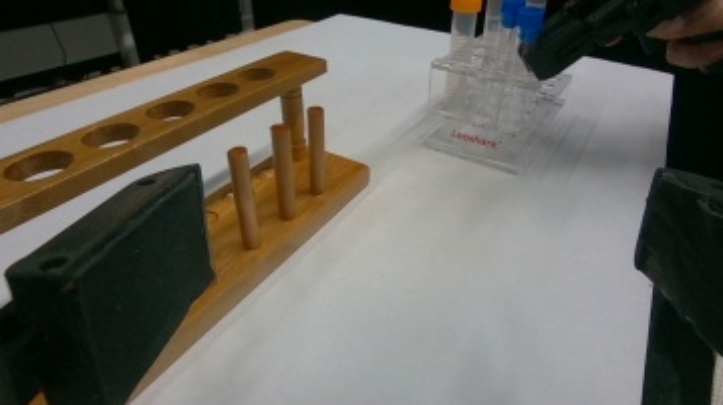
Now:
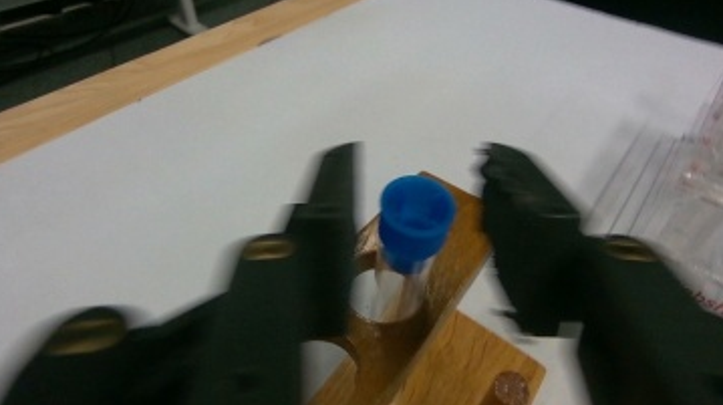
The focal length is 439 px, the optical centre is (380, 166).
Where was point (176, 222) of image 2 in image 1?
hidden
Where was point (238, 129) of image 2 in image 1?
hidden
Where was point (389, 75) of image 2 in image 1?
hidden
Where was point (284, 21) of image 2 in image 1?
[223, 50]
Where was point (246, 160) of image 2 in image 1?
hidden
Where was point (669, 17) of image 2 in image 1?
hidden
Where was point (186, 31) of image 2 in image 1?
hidden
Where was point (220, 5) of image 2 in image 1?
hidden
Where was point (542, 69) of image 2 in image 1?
[406, 62]
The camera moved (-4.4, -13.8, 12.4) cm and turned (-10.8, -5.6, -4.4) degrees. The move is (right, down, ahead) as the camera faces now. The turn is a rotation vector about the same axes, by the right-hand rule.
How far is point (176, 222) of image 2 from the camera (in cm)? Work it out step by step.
Match in image 1: hidden, so can't triangulate
Depth by eye ~ 24.2 cm
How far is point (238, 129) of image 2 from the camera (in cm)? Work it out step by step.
Match in image 1: hidden, so can't triangulate
Depth by eye ~ 30.4 cm
